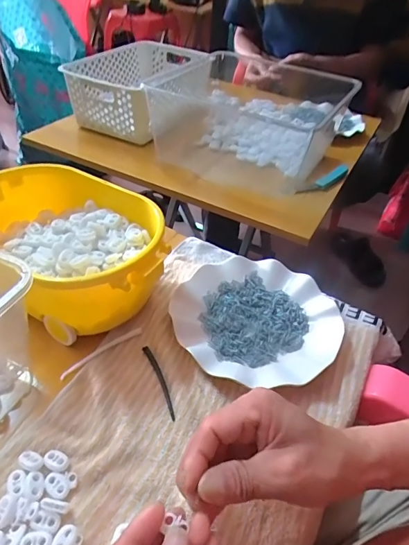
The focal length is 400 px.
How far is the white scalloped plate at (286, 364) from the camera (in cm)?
45.3
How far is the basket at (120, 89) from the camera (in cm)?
85.9
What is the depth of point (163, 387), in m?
0.40
